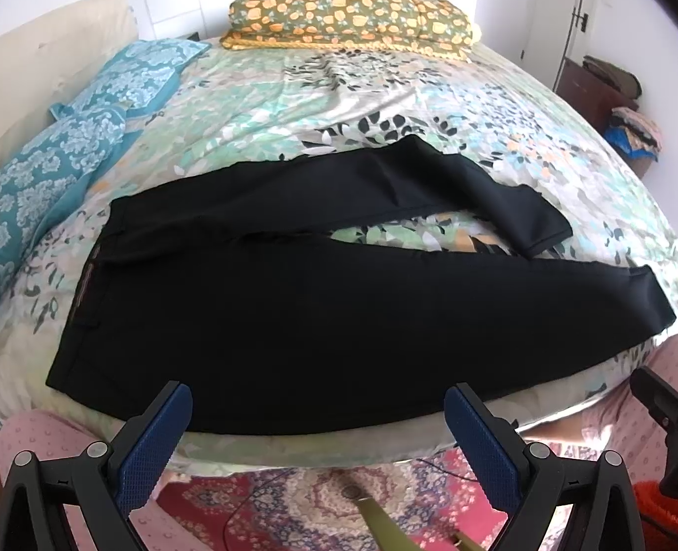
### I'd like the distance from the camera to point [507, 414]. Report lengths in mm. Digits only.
259

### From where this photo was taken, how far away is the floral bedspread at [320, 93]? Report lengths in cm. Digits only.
66.7

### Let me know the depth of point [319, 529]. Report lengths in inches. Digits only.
19.9

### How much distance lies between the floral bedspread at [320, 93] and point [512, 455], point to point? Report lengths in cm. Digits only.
79.1

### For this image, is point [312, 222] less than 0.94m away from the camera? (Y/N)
Y.

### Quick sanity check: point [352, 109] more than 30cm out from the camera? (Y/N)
Y.

